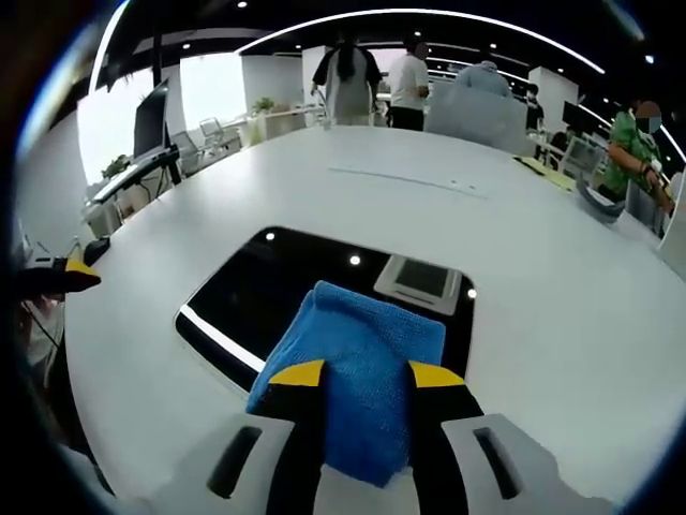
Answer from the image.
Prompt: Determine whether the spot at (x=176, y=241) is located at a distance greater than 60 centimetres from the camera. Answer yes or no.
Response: No.

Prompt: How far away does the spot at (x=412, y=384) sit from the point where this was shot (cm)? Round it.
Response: Roughly 9 centimetres.

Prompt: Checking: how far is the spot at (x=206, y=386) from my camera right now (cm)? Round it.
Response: It's about 11 centimetres away.

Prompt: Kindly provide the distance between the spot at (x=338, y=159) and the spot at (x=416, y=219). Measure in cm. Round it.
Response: Best guess: 28 centimetres.

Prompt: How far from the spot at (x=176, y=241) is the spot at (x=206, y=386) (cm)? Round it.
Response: That's roughly 23 centimetres.

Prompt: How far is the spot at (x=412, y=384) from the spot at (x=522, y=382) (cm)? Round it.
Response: Best guess: 10 centimetres.

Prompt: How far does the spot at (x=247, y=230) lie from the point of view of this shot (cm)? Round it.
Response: Approximately 26 centimetres.

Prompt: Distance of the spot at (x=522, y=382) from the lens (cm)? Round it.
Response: The depth is 11 centimetres.

